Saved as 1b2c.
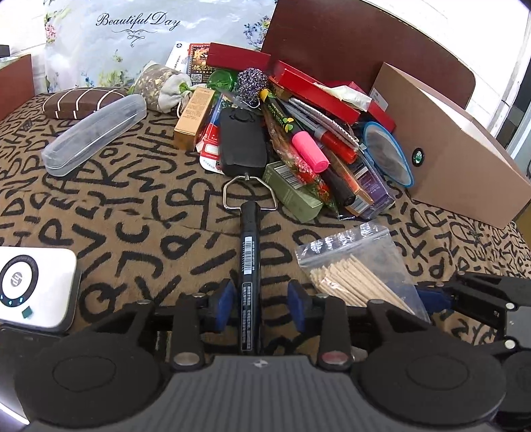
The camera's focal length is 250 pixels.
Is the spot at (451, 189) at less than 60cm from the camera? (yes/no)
Yes.
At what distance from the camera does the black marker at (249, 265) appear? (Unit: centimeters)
15.3cm.
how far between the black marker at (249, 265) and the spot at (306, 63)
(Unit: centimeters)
39.5cm.
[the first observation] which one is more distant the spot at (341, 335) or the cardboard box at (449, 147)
The cardboard box at (449, 147).
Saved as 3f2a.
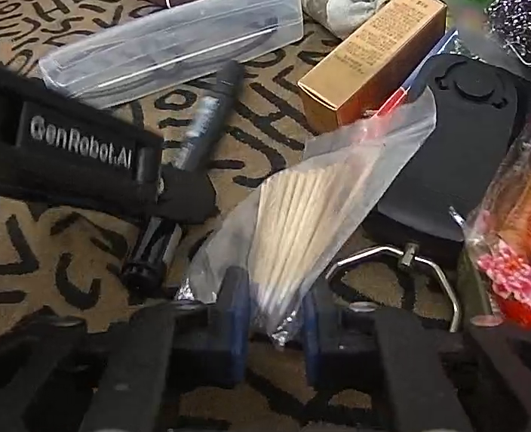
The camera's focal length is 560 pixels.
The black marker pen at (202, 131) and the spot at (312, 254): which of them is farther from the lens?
The black marker pen at (202, 131).
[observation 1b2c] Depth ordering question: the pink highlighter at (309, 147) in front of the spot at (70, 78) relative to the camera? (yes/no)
Yes.
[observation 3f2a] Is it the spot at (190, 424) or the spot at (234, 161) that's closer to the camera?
The spot at (190, 424).
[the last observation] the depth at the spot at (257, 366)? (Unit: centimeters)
16.5cm.
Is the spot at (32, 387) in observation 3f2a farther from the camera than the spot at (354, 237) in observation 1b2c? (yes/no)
No.
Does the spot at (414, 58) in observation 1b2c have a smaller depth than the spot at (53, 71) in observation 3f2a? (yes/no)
No.
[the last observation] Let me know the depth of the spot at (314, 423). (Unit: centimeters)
15.1cm.
